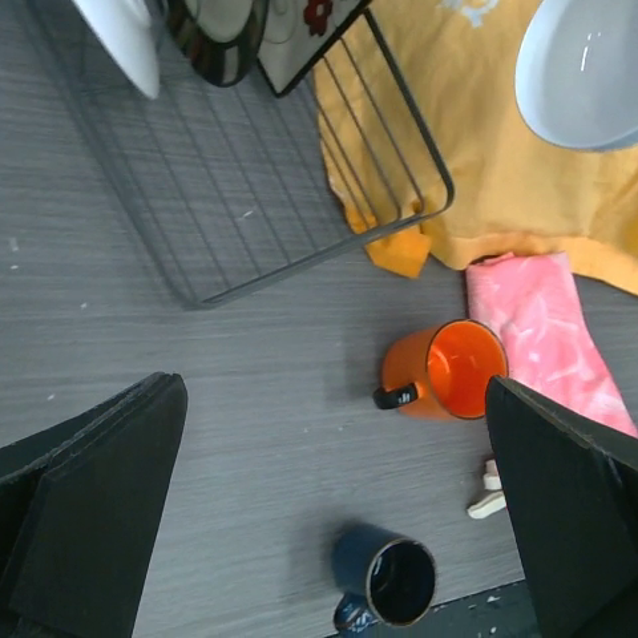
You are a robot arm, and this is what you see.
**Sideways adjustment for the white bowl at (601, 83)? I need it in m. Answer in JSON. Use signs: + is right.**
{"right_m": 0.156}

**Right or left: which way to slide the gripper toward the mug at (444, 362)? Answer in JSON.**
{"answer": "right"}

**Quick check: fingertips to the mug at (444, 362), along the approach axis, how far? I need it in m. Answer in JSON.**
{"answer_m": 0.220}

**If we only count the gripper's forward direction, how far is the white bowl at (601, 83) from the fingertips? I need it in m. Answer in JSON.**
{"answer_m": 0.222}

